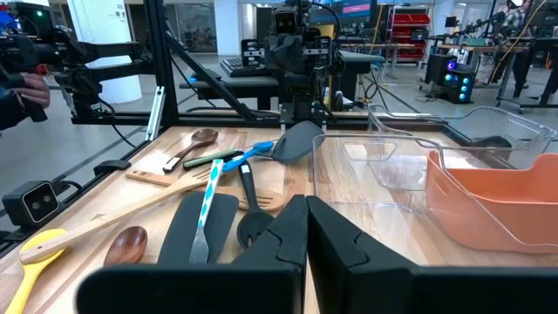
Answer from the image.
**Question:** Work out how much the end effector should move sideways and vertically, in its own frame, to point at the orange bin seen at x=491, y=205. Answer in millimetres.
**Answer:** 213 to the right, 96 down

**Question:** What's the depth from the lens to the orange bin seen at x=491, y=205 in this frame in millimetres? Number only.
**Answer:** 299

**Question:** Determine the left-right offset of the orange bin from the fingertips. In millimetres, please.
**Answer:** 213 to the right

